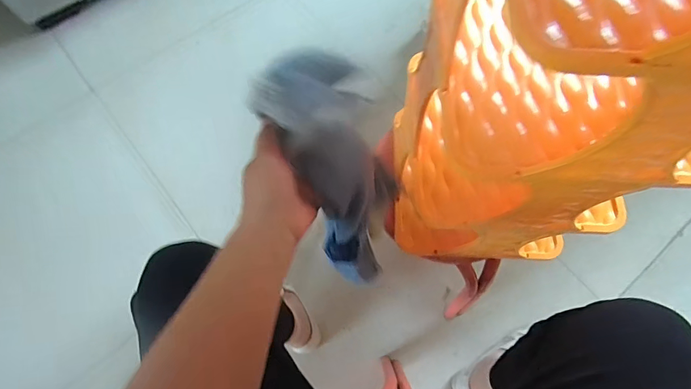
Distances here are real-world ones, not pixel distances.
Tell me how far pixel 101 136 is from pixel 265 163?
0.849 meters

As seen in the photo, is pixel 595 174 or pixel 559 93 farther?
pixel 559 93

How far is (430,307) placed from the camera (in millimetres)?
839

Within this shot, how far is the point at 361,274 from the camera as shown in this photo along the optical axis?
1.435 feet

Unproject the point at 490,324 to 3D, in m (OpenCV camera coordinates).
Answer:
(0.314, 0.280, 0.862)

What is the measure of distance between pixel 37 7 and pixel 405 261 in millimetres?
1090

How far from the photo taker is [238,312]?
0.307 m

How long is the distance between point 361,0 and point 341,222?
3.173ft

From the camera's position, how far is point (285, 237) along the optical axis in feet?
1.134

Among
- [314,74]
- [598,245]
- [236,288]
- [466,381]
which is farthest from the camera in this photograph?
[598,245]

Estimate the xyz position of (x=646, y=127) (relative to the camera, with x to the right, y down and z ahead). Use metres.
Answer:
(0.200, -0.044, 0.264)

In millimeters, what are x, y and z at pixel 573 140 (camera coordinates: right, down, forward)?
(208, -49, 363)

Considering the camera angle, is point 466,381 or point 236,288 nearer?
point 236,288

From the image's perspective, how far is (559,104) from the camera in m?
0.384

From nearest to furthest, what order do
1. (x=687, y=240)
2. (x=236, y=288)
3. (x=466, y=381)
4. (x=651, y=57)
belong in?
(x=651, y=57) → (x=236, y=288) → (x=466, y=381) → (x=687, y=240)

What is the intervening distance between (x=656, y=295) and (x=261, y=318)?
993 millimetres

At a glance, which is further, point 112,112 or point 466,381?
point 112,112

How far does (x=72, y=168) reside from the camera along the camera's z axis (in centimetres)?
96.8

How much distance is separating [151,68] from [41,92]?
0.308m

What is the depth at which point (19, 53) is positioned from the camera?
3.529 ft

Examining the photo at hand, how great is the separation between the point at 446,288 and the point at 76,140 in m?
0.957

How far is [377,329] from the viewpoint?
2.666 ft

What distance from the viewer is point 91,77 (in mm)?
1029
